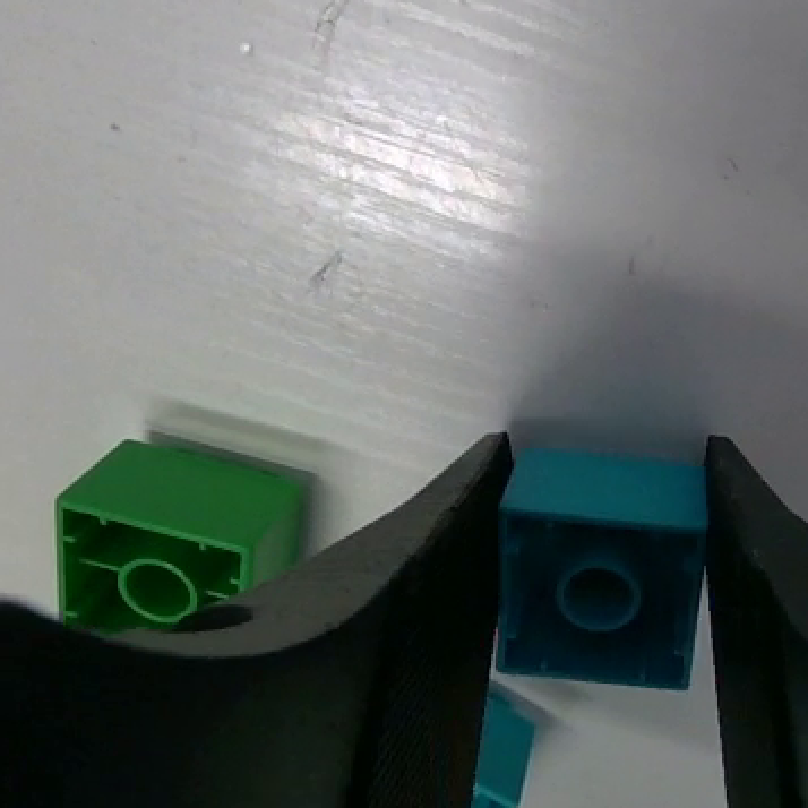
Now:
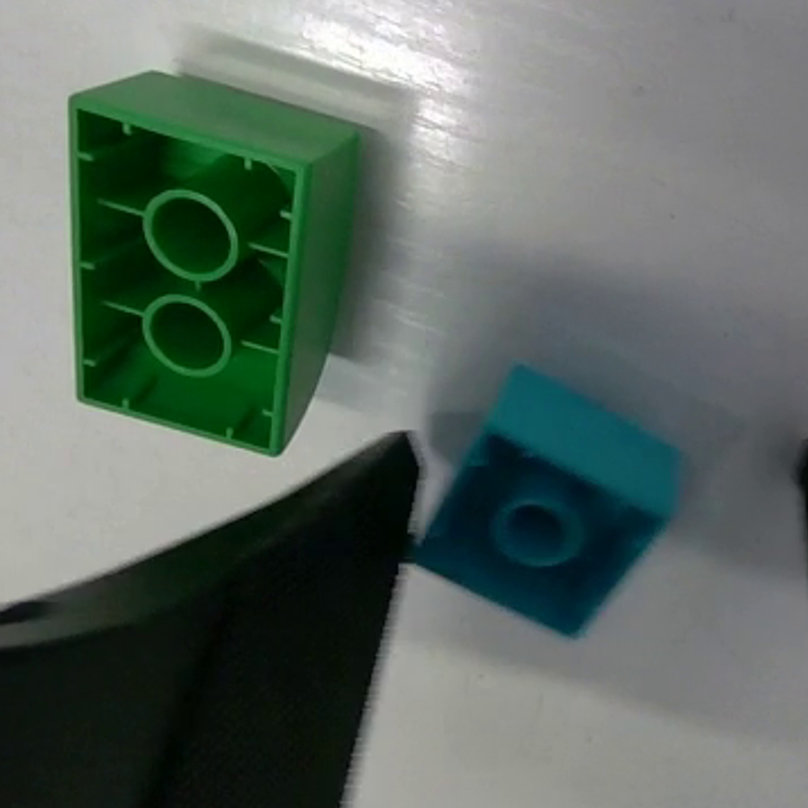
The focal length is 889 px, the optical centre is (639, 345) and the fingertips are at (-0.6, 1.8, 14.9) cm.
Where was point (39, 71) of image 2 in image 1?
[33, 428]
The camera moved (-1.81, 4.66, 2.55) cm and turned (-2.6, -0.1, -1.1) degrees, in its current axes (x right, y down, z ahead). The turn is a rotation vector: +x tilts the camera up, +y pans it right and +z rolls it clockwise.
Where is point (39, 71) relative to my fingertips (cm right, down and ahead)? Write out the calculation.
In image 1: (33, 428)
Lens distortion: small
Corrected for the turn = (33, 428) rotated by (2.6, 0.1, 1.1) degrees = (36, 376)
Disparity in y = 376 - 71 = 305 px
Pixels from centre = 376 - 345 = 31 px
Depth = (focal length × move down - pixels from centre × move ahead) / disparity = (889 × 4.66 - 31 × 2.55) / 305 = (4142.74 - 79.05) / 305 = 4063.69 / 305 = 13.3 cm
Right of the camera ≈ -9.1 cm
Down from the camera ≈ -4.2 cm
Offset = (right, down, depth) - fingertips = (-9.1, -4.2, 13.3) - (-0.6, 1.8, 14.9) = (-8.5, -6.0, -1.6) cm
Between the fingers? no
